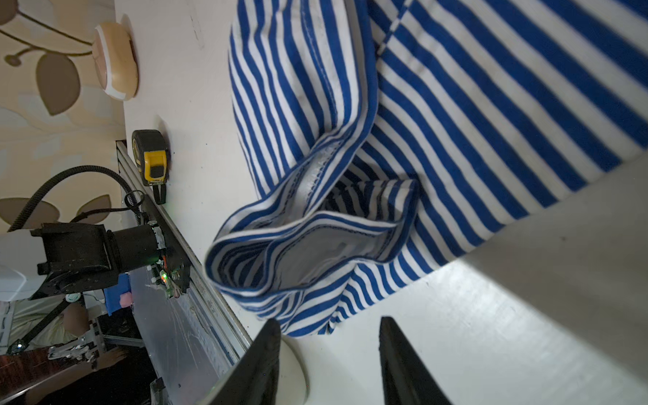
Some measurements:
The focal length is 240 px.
* **depth to point column 266, row 28 (metres):** 0.117
* **depth to point column 533, row 292 (metres):** 0.101
* **depth to point column 195, row 264 (metres):** 0.361
* **depth to point column 487, row 49 (metres):** 0.085
* **depth to point column 77, row 162 (metres):** 0.562
* **depth to point column 106, row 237 (metres):** 0.378
* **point column 342, row 46 depth from viewpoint (metres):** 0.100
* **straight-line distance point column 533, row 292 to point column 195, row 264 (metres):** 0.381
